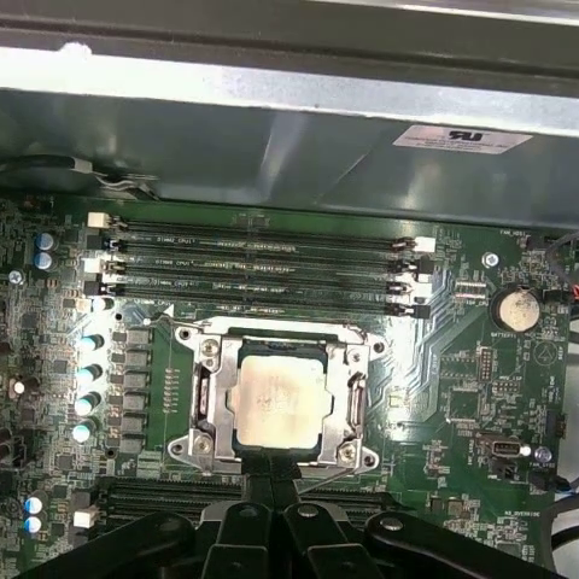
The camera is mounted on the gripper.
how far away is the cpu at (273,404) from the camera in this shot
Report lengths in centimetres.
22.6
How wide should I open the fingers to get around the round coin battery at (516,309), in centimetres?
2.4
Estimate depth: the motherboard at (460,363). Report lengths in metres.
0.236
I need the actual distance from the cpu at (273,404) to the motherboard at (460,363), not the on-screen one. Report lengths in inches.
3.8
